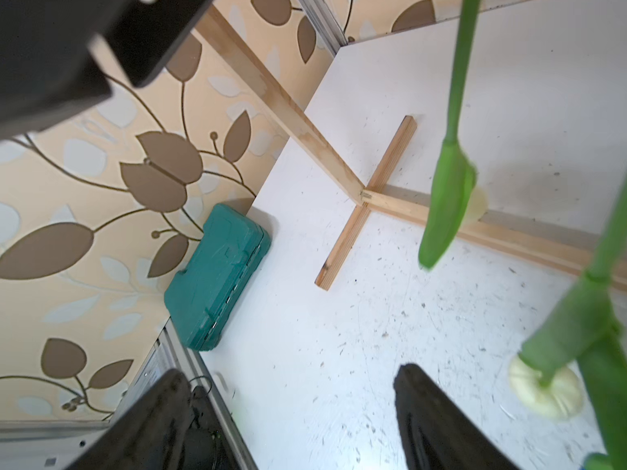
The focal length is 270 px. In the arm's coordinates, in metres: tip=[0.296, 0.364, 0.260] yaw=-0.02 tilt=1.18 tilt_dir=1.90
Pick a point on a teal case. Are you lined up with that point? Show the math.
Teal case: pixel (205, 289)
Going straight down, the gripper lands at: (458, 412)
Offset right in the picture ~ -0.360 m
Offset up in the picture ~ 0.184 m
Picture right, in the arm's axes = (cos(yaw), sin(yaw)) = (cos(-0.02), sin(-0.02)) = (1.000, -0.020)
Picture up, in the arm's axes = (-sin(yaw), cos(yaw)) = (0.020, 1.000)
Move = offset right * picture right + offset up * picture up = -0.360 * (1.000, -0.020) + 0.184 * (0.020, 1.000) = (-0.356, 0.191) m
Goal = tip + move = (0.296, 0.364) + (-0.356, 0.191) = (-0.060, 0.555) m
Distance to move = sqrt((-0.356)**2 + 0.191**2) = 0.404 m
Lined up (within 0.02 m)? 0.404 >= 0.02, so no
